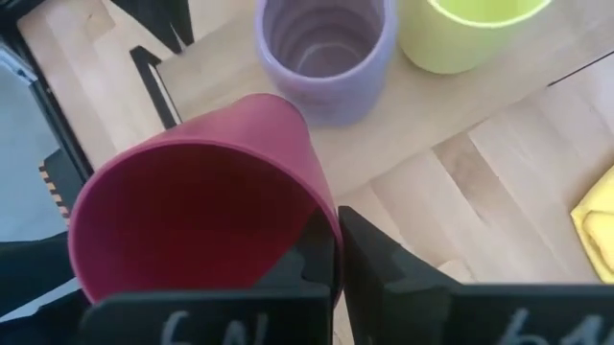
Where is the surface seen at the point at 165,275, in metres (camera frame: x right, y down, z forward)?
(-0.054, 0.040, 0.120)

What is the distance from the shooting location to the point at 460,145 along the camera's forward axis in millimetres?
407

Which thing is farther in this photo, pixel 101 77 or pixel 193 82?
pixel 101 77

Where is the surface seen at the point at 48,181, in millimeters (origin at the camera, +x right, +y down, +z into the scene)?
(-398, 14, 478)

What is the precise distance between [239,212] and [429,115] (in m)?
0.196

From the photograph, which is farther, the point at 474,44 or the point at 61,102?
the point at 61,102

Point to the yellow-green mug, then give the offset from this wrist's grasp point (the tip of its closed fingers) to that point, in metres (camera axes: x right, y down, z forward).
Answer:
(476, 28), offset (0.097, -0.110, 0.086)

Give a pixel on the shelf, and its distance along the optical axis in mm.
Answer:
(451, 105), 273 mm

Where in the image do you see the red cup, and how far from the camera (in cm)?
(192,216), 14.6 cm

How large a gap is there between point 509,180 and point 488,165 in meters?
0.032

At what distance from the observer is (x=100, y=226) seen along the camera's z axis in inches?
3.90

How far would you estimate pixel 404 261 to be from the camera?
0.218 ft

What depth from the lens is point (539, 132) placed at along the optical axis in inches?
15.55

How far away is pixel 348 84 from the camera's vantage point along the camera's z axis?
0.630 feet

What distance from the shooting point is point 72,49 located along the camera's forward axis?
0.494 metres

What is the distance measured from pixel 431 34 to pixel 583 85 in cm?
31.2

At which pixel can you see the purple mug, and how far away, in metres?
(326, 53), 0.276 metres

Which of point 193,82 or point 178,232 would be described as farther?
point 193,82

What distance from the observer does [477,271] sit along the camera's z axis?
39.5cm

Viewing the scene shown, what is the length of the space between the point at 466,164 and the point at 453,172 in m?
0.020

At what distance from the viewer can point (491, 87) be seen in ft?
0.883
